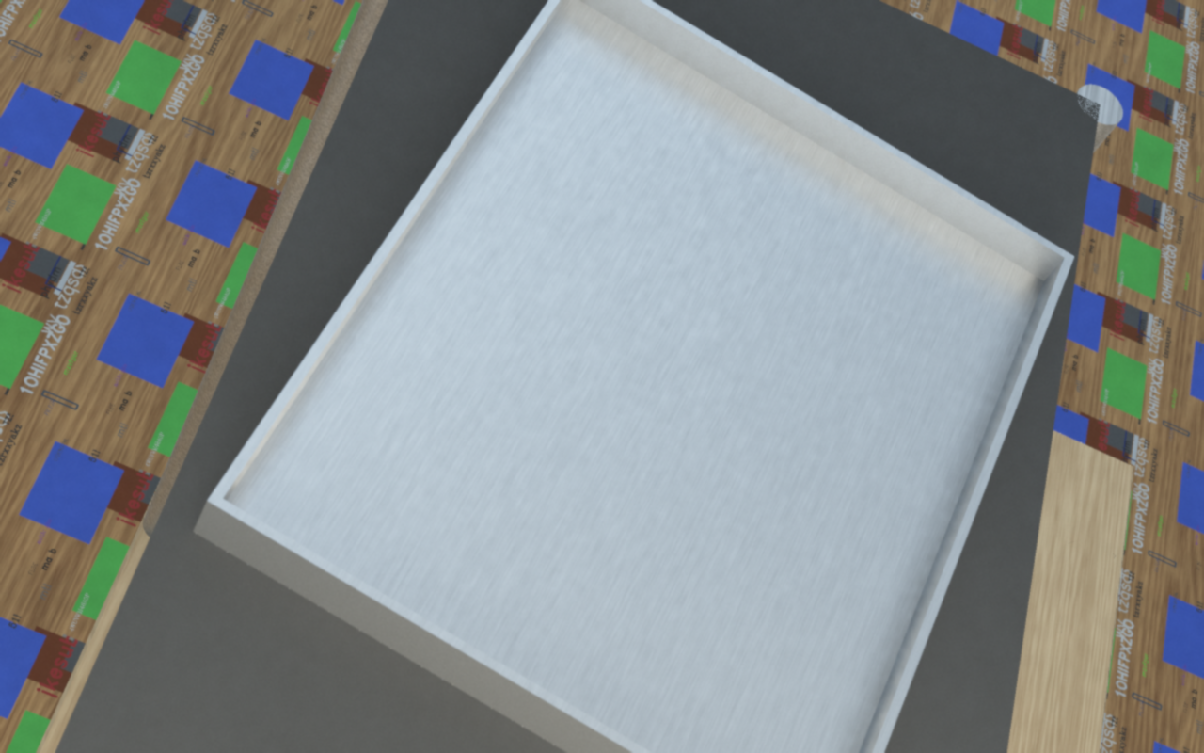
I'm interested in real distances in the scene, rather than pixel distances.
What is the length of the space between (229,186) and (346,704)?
1932 mm

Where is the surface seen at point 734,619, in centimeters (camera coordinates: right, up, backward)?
(4.4, -8.0, -79.0)

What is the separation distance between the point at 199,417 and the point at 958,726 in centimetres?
61.7

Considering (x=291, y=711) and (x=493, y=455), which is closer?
(x=291, y=711)

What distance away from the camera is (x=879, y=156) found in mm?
922

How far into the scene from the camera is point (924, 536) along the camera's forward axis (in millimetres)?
839

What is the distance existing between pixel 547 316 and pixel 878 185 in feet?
0.549

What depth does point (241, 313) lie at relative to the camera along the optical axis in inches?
48.59

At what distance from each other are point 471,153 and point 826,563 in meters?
0.195

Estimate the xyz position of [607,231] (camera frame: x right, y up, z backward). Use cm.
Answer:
(0.2, 5.2, -86.5)

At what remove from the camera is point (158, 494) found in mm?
1380

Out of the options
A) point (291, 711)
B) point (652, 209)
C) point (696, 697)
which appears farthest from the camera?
point (652, 209)

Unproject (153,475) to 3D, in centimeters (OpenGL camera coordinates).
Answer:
(-44.3, -9.8, -236.9)

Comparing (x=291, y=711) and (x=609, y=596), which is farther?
(x=609, y=596)

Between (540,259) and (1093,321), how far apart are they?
7.304 feet

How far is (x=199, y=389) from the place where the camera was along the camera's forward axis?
130.0 centimetres

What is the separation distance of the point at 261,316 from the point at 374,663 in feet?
0.423

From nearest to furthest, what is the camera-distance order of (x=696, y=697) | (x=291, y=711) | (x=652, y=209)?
(x=291, y=711)
(x=696, y=697)
(x=652, y=209)

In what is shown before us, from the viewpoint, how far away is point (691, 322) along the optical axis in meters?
0.855

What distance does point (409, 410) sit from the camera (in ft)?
2.589

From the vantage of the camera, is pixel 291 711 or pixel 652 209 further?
pixel 652 209

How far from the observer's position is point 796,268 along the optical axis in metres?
0.889

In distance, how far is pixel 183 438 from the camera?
4.368 feet
